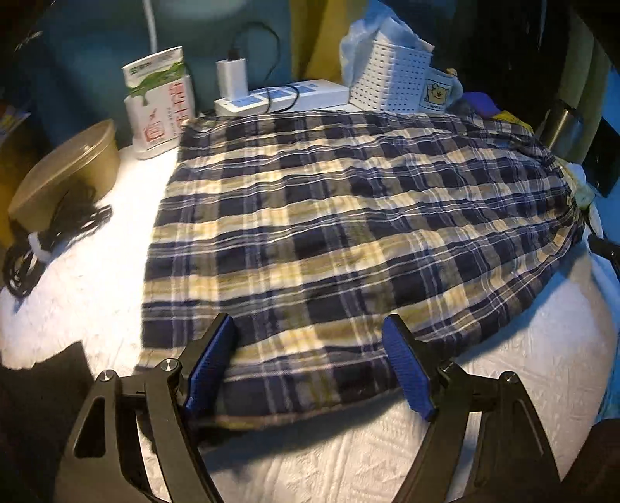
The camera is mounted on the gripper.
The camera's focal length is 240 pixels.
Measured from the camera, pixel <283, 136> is 8 in away.
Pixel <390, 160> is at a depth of 8 in.
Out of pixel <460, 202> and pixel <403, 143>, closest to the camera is pixel <460, 202>.
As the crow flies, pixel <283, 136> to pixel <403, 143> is 5 in.
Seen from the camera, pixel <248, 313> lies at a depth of 5 in.
